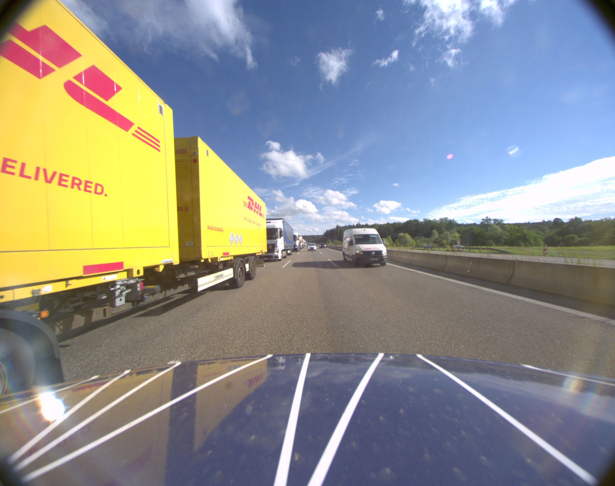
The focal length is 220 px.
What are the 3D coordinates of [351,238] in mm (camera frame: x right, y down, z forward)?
(3181, -529, 15960)

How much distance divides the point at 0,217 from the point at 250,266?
7.59 meters

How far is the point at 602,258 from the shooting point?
786 inches

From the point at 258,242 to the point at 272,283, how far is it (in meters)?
2.41

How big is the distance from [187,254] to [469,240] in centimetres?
9447

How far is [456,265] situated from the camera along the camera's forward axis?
32.8ft

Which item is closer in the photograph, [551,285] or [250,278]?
[551,285]

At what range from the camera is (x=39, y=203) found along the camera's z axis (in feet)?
6.57

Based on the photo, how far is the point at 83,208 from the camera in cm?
239

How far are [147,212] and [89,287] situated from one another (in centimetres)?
133

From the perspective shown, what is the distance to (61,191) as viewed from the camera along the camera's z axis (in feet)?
7.14

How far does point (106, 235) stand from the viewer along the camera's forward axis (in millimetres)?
2669

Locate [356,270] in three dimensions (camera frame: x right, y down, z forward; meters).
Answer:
(2.81, 1.46, 12.79)

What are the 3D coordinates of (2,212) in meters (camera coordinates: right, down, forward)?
(-2.50, -0.27, 1.76)

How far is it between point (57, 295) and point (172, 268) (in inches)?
69.1

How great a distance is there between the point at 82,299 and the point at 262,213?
9.70 m

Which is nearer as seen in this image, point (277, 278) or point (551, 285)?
point (551, 285)

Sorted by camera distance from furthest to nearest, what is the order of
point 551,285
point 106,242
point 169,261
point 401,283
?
point 401,283, point 551,285, point 169,261, point 106,242

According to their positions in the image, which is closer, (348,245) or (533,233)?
(348,245)

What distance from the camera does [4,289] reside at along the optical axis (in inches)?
69.1

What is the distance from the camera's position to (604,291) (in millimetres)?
4930

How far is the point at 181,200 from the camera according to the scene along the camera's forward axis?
4867 mm

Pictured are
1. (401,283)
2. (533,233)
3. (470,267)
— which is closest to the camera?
(401,283)
